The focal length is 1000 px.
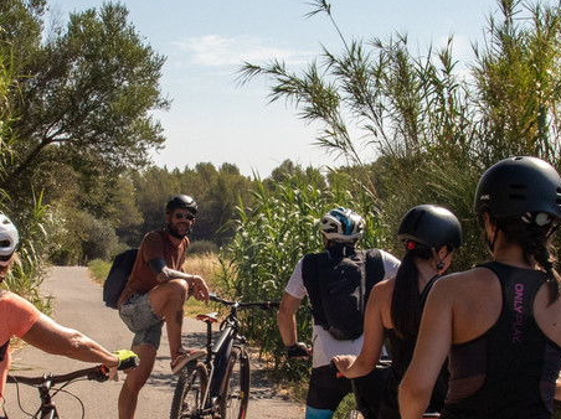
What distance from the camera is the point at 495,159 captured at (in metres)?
10.8

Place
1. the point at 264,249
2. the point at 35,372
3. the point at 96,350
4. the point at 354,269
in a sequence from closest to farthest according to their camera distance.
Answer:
1. the point at 96,350
2. the point at 354,269
3. the point at 35,372
4. the point at 264,249

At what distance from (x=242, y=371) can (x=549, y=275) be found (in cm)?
606

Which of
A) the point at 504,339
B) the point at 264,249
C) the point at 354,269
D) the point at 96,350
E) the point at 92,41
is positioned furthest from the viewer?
the point at 92,41

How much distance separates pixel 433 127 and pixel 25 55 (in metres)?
20.1

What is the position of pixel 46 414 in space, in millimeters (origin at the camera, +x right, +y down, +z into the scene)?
(-1058, 929, 4471)

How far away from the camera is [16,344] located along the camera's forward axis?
1330 centimetres

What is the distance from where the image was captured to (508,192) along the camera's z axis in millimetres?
2806

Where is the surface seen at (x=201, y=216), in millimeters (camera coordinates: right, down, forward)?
(-6104, 560, 77497)

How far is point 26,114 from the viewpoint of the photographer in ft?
95.8

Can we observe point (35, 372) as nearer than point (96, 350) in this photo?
No

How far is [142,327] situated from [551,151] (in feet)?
15.7

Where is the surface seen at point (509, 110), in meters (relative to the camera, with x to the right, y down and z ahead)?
(2.47, -1.06, 10.88)

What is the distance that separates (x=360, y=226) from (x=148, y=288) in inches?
118

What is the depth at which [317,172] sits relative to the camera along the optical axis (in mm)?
14487

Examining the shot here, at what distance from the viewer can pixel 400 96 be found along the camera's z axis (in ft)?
39.7

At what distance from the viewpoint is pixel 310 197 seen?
14.2 meters

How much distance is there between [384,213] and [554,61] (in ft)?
8.62

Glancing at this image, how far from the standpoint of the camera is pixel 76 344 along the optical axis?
12.4 ft

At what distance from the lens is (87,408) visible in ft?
32.0

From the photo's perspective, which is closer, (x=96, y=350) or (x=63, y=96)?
(x=96, y=350)

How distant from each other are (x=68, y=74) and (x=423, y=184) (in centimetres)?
2079

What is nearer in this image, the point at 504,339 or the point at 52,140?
the point at 504,339
